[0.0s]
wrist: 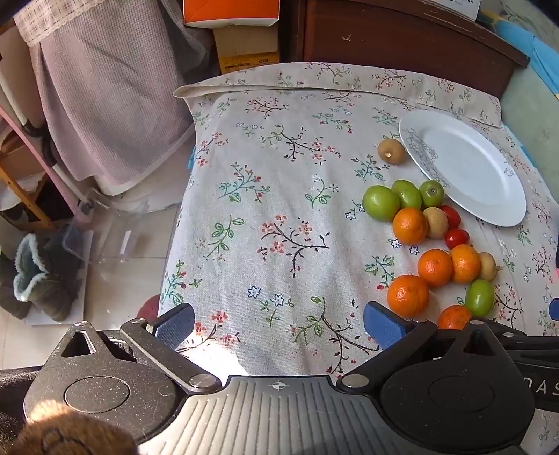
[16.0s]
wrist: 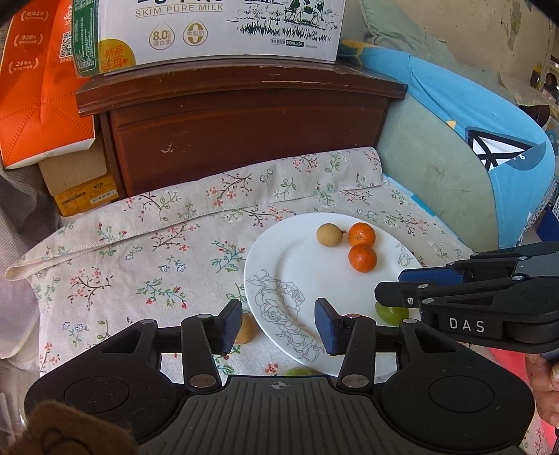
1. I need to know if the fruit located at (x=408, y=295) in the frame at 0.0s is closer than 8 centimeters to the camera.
Nope
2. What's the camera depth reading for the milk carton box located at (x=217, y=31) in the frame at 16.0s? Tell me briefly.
About 23.8 centimeters.
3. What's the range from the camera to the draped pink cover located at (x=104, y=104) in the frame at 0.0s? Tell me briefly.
Estimated at 35.1 centimeters.
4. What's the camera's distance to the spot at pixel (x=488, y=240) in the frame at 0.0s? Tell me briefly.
21.1 centimeters or so.
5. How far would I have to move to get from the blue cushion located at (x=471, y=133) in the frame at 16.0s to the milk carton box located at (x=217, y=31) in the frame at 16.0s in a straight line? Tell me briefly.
Around 38.7 centimeters.
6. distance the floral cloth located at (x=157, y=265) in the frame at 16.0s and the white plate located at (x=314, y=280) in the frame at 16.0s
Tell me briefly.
Roughly 16.7 centimeters.
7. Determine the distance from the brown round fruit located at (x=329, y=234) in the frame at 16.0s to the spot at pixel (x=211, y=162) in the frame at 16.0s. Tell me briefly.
About 17.7 centimeters, straight-line.
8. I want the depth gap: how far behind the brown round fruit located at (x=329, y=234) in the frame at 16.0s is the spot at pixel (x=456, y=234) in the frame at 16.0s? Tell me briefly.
The spot at pixel (x=456, y=234) in the frame at 16.0s is 8.7 centimeters farther back.
